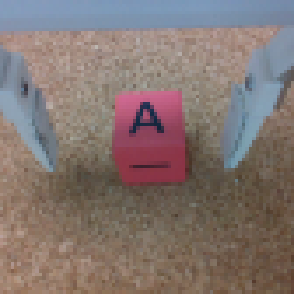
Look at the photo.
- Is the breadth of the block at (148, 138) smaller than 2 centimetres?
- No
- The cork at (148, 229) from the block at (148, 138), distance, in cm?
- 4.7 centimetres
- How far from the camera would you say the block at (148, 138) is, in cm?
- 16.5 centimetres
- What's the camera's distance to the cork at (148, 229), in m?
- 0.180 metres
